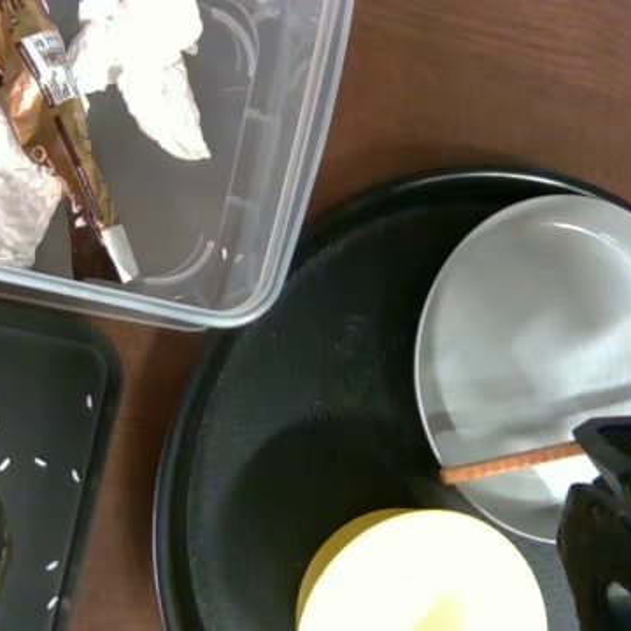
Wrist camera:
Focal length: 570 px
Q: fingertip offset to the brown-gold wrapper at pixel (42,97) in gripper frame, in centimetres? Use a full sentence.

The three-part move needed to put the fingertips on the brown-gold wrapper at pixel (42,97) is 10.3 cm to the left, 5.0 cm up and 18.3 cm forward.

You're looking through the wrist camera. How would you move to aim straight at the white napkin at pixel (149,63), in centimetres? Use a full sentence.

Pointing the fingers straight at the white napkin at pixel (149,63) calls for a shift of 6.3 cm to the left and 6.2 cm up.

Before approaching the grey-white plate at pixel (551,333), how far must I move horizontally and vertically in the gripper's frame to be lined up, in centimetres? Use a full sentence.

The sideways and vertical offset from the gripper's axis to the grey-white plate at pixel (551,333) is 15.1 cm to the right and 8.0 cm down.

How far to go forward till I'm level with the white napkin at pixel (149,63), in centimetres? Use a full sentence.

Depth-wise, along the approach, the white napkin at pixel (149,63) lies in front of the fingers by 21.2 cm.

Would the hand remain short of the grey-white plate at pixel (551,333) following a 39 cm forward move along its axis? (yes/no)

no

